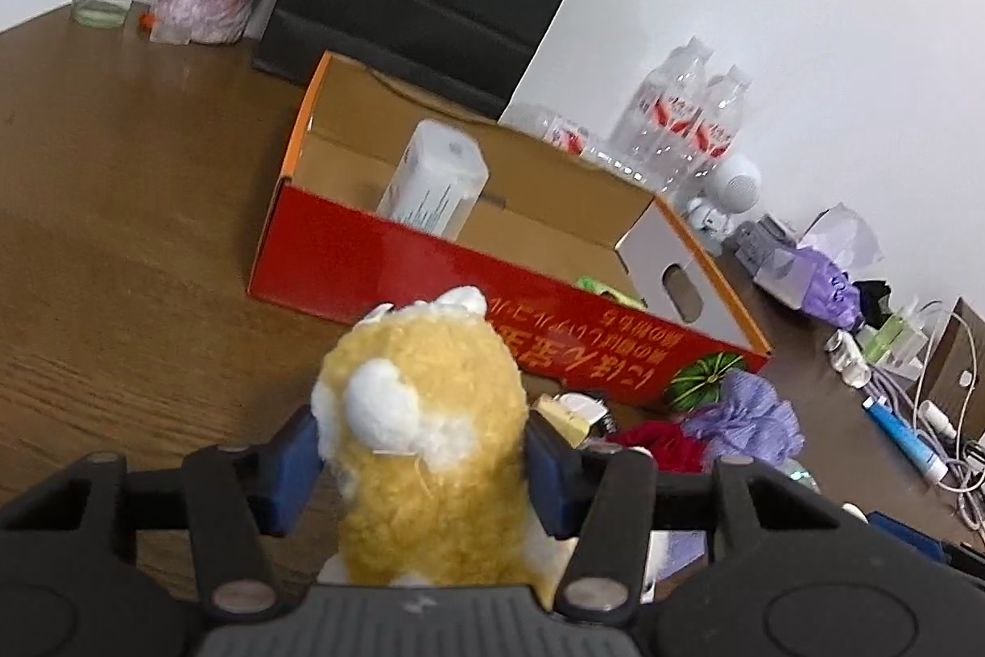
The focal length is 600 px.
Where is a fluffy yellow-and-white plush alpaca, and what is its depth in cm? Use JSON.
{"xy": [427, 450], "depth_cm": 12.1}
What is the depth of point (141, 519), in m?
0.09
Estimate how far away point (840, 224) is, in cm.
65.5
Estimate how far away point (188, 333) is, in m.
0.27
